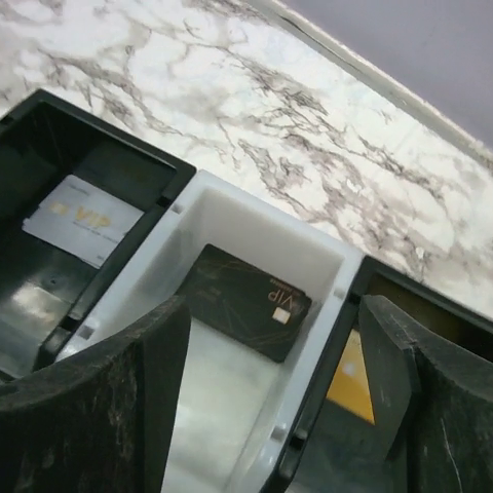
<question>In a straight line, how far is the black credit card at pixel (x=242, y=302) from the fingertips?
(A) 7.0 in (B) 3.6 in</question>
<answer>A</answer>
